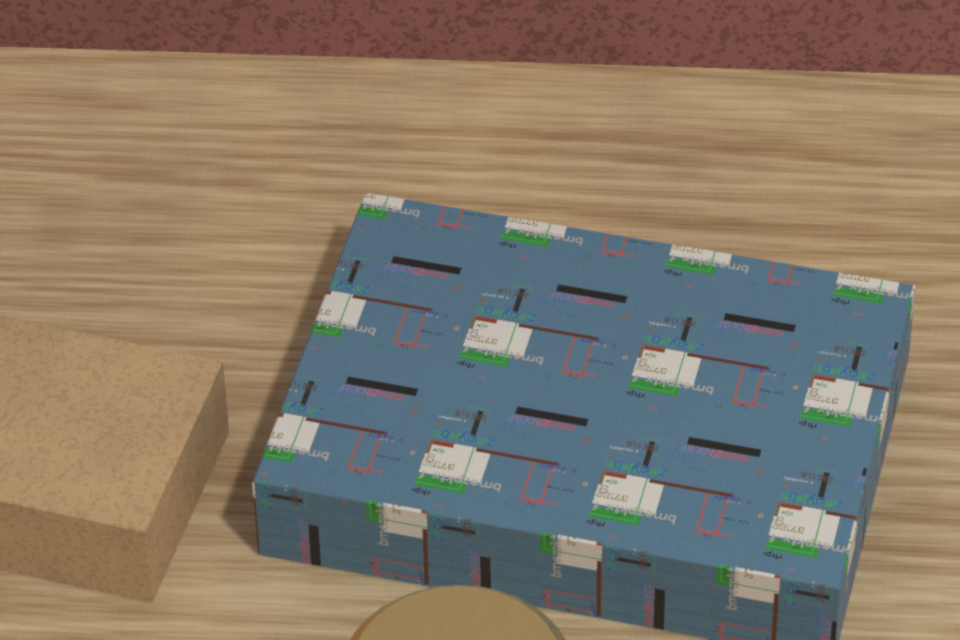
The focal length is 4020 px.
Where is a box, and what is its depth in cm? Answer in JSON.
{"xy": [588, 423], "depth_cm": 141.8}
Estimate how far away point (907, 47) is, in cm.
174.2
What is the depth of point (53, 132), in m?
1.584
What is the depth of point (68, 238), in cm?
154.3
